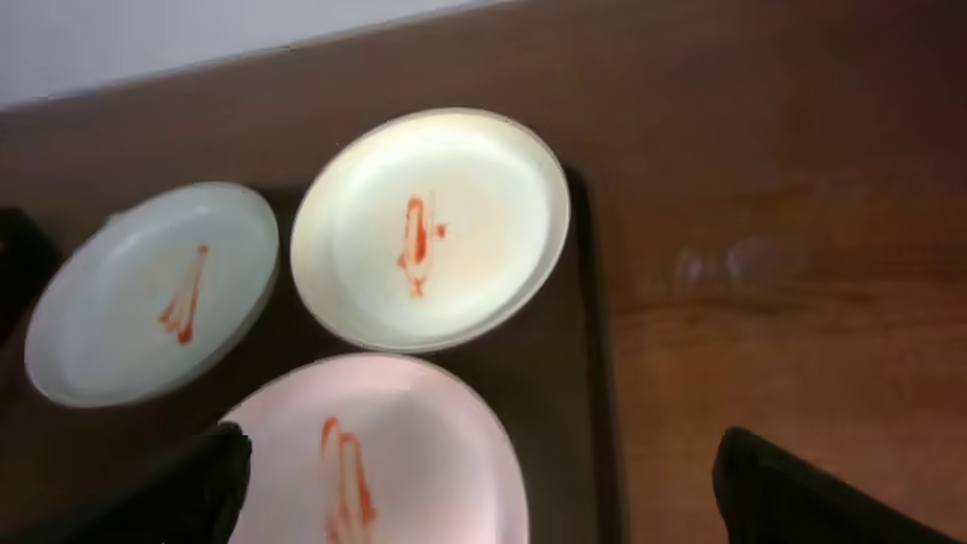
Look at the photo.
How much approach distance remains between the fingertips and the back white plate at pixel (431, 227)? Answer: About 26 centimetres.
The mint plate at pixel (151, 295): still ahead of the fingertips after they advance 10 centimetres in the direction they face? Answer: Yes.
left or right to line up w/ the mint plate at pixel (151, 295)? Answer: Left, that's it.
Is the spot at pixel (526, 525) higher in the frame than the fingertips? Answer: No.
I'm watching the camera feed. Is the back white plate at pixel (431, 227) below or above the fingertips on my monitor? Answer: In the image, the back white plate at pixel (431, 227) is above the fingertips.
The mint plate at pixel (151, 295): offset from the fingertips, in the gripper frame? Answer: You'd move 25 centimetres to the left, 10 centimetres down and 25 centimetres forward.
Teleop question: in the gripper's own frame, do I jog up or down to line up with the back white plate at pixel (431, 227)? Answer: You'd move down.
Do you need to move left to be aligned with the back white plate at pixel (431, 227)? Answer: Yes.
